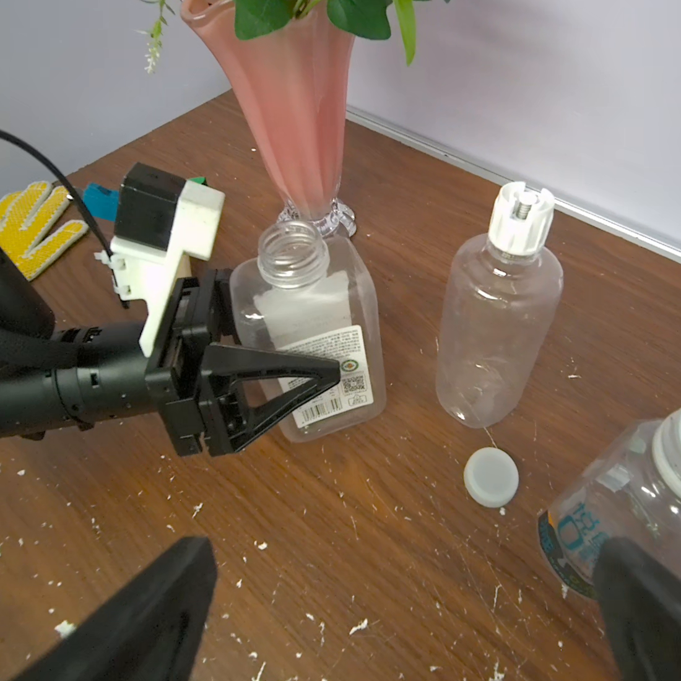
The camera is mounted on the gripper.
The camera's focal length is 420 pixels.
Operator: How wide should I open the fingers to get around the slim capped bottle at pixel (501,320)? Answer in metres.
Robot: 0.071 metres
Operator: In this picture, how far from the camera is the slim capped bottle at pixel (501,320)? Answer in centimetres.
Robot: 26.3 centimetres
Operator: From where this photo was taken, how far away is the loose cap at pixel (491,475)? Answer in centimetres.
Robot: 32.7 centimetres
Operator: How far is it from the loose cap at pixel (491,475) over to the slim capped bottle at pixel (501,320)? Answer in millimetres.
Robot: 129 millimetres
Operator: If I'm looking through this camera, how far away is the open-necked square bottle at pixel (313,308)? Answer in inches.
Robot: 10.0 inches
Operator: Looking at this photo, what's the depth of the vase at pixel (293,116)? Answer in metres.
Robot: 0.350 metres
